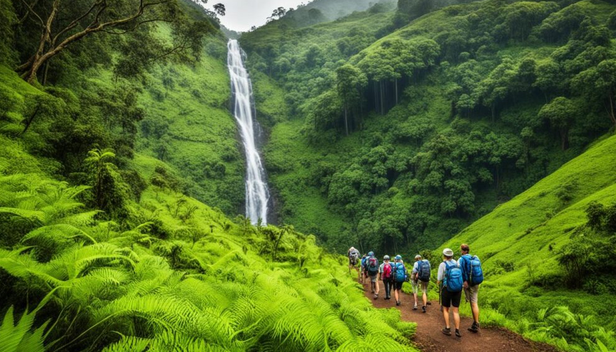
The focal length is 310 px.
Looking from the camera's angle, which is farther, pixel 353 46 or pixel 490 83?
pixel 353 46

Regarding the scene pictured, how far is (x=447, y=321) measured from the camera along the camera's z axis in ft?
20.9

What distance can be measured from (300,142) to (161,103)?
23.6 metres

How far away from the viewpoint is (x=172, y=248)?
5.79 m

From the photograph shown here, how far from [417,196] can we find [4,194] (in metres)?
38.7

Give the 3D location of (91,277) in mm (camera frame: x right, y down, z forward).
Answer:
(-1753, 817, 2498)

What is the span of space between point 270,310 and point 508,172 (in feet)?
133

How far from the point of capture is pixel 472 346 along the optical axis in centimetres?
596

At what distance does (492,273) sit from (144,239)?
16429 millimetres

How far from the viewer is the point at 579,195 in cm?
2208

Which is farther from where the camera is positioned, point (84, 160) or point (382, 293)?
point (382, 293)

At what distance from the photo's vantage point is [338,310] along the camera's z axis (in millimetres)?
4317

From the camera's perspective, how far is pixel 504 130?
38105 millimetres

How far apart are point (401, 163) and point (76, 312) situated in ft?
144

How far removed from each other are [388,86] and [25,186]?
55.7 m

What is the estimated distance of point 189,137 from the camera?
152ft

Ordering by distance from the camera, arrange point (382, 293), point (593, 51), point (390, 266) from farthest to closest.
point (593, 51) > point (382, 293) > point (390, 266)

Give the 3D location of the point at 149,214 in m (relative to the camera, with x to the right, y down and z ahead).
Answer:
(-4.87, 1.19, 9.46)

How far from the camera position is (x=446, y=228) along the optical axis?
34.7 m

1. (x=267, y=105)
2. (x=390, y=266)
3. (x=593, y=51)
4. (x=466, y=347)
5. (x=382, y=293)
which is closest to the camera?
(x=466, y=347)

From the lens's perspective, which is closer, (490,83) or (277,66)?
(490,83)

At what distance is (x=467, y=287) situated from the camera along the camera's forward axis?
21.2 feet

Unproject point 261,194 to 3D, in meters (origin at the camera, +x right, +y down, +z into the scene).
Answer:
(-6.98, 2.72, 46.37)
